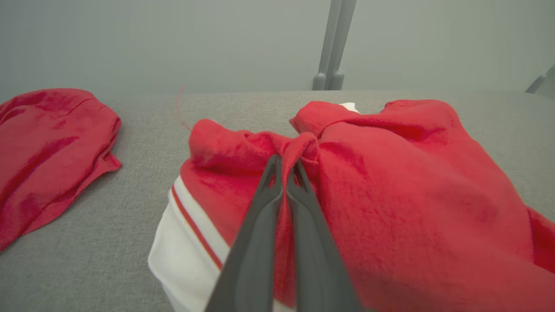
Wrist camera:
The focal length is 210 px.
Operator: Estimate the real-world distance between the spot at pixel (58, 135) and the spot at pixel (244, 107).
Robot: They're about 20 centimeters apart.
Operator: Which has the larger depth value, the spot at pixel (445, 30) or the spot at pixel (98, 133)?
Robot: The spot at pixel (445, 30) is the more distant one.
Operator: What's the range from the camera to the spot at pixel (58, 135)?
Robot: Somewhere near 21 centimeters.
Operator: Work out how far the spot at pixel (182, 141) is from the camera's viewpoint.
Robot: Looks like 24 centimeters.
Operator: Please tell me the depth of the spot at pixel (244, 107) as seen from the camera.
Robot: Its depth is about 29 centimeters.
